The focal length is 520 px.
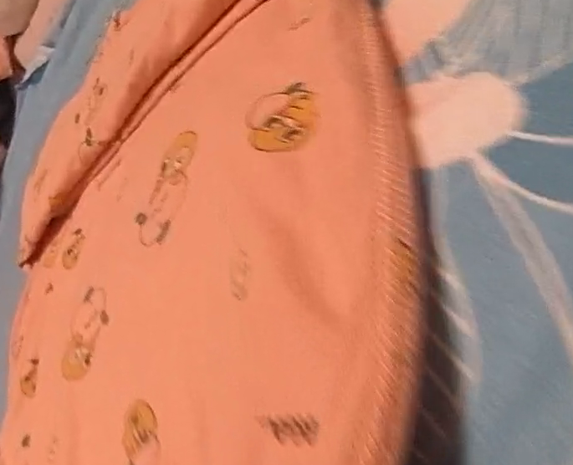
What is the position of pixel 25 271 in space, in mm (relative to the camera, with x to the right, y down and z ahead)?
(-220, 24, 400)

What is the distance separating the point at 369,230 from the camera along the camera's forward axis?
98 mm

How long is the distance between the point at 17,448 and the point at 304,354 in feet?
0.831

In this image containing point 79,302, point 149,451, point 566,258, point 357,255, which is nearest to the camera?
point 566,258

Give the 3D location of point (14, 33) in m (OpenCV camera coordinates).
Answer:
(-0.408, -0.352, 0.708)

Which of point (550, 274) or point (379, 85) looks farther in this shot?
point (379, 85)

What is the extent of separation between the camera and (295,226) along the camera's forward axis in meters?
0.120

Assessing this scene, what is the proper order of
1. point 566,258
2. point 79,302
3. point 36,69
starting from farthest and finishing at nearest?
point 36,69 → point 79,302 → point 566,258

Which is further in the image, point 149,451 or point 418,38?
point 149,451

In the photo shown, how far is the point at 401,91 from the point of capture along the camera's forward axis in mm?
109

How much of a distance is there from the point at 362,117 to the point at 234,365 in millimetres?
65

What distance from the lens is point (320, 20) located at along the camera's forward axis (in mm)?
141

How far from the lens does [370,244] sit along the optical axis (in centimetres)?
9.6

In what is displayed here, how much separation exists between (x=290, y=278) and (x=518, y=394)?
59 millimetres

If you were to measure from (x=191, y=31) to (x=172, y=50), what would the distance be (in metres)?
0.017

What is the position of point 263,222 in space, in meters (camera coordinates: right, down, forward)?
(-0.006, -0.003, 0.130)

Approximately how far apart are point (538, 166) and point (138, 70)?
0.230 meters

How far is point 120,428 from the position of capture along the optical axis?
15.8 cm

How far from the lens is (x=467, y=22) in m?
0.099

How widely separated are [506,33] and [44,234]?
1.150ft

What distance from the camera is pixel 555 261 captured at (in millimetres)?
69

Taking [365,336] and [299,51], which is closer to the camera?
[365,336]

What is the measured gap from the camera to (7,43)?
721 mm
